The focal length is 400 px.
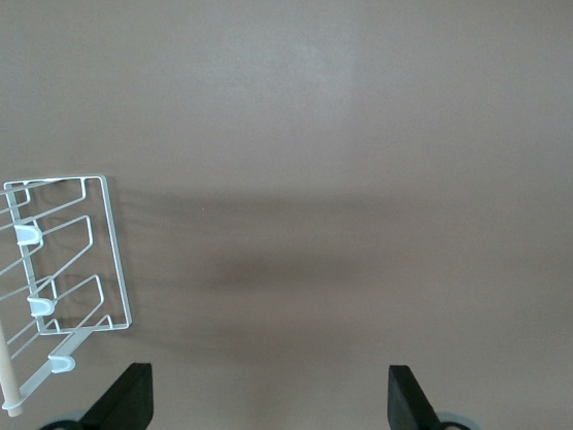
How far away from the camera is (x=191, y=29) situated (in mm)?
507

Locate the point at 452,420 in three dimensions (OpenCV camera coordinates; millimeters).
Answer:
(273, 337, 639)

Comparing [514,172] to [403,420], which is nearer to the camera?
[403,420]

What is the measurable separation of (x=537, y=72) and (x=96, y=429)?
611mm

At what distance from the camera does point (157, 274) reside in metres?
0.583

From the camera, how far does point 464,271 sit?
58.1 cm

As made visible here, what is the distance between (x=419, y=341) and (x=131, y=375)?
1.817 feet

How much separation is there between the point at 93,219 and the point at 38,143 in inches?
4.73

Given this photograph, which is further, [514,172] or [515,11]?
[514,172]

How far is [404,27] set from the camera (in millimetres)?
505

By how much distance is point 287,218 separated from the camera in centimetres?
56.3

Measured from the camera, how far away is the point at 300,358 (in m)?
0.614

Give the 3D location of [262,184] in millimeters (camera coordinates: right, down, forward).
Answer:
(-33, -42, 552)

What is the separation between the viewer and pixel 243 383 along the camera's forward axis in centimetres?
62.4

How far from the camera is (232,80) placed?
521mm

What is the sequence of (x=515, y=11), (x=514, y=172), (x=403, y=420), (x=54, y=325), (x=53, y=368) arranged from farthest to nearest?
(x=54, y=325) > (x=514, y=172) > (x=515, y=11) > (x=53, y=368) > (x=403, y=420)

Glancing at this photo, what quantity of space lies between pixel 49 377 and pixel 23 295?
0.142m

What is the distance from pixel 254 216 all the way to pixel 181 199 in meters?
0.102

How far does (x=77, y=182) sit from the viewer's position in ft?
1.811

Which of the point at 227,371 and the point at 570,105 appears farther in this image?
the point at 227,371

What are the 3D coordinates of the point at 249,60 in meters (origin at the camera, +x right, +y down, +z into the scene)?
(-0.047, -0.198, 0.515)

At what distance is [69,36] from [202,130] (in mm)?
199

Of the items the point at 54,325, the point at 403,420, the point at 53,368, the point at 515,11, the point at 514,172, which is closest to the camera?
the point at 403,420
